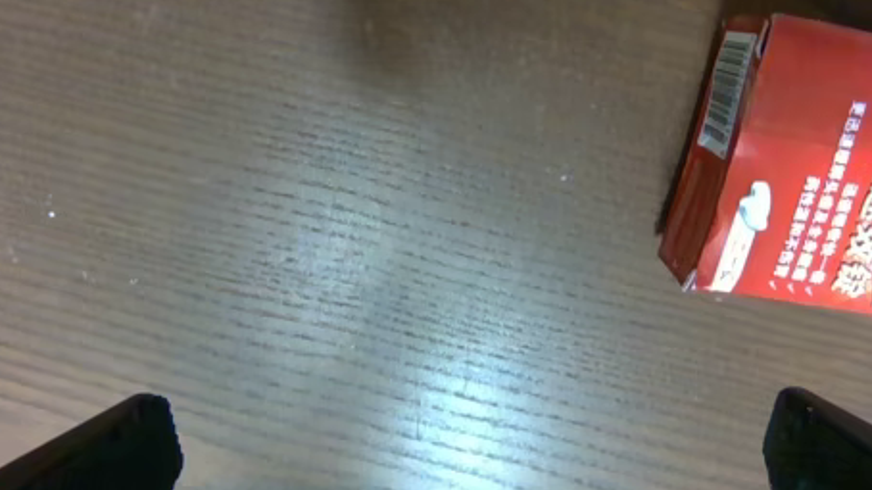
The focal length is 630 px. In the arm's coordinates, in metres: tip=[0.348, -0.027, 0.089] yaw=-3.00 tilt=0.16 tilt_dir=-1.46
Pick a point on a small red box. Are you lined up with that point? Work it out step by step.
Small red box: pixel (871, 181)
Spot straight below the gripper: (451, 217)
Gap right in the image ≈ 0.101 m
Gap up in the image ≈ 0.023 m
Image right, in the arm's axes = (cos(yaw), sin(yaw)) = (cos(-3.00), sin(-3.00)) = (-0.990, -0.141)
Image up, in the arm's axes = (-sin(yaw), cos(yaw)) = (0.141, -0.990)
Move = gap right × image right + gap up × image up = 0.101 × (-0.990, -0.141) + 0.023 × (0.141, -0.990) = (-0.097, -0.037) m
New position = tip + move = (0.348, -0.027) + (-0.097, -0.037) = (0.251, -0.064) m
Distance to move = √((-0.097)² + (-0.037)²) = 0.104 m
Lined up (within 0.02 m)? 0.104 ≥ 0.02, so no
